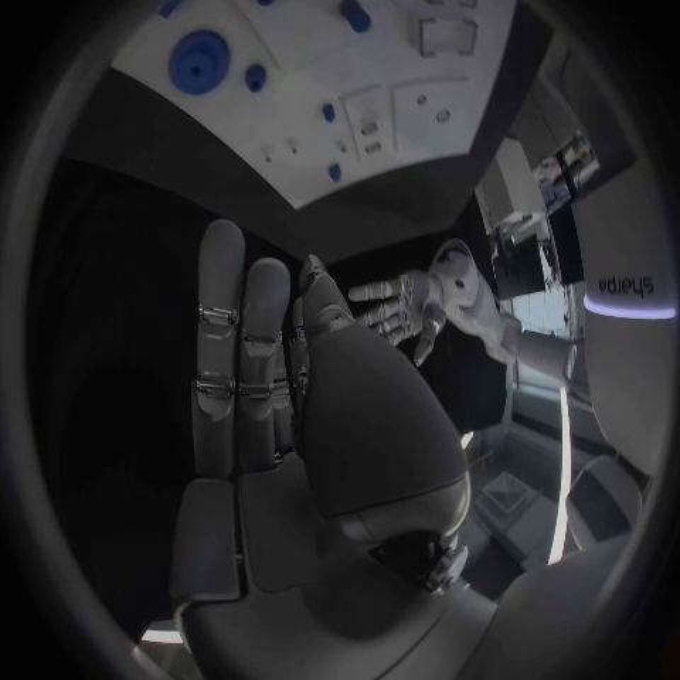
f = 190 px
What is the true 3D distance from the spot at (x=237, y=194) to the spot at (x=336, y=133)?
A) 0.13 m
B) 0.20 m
B) 0.20 m
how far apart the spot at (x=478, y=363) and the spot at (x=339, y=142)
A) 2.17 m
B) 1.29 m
B) 1.29 m
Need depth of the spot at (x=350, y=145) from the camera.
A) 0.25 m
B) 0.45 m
A) 0.25 m
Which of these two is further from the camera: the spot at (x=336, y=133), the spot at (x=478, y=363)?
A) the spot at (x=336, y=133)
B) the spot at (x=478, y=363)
B) the spot at (x=478, y=363)
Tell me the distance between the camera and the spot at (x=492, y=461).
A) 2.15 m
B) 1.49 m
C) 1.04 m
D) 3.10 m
A) 2.15 m
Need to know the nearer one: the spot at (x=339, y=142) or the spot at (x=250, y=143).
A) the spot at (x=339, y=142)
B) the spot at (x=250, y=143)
B) the spot at (x=250, y=143)
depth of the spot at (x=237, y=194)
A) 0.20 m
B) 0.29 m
B) 0.29 m
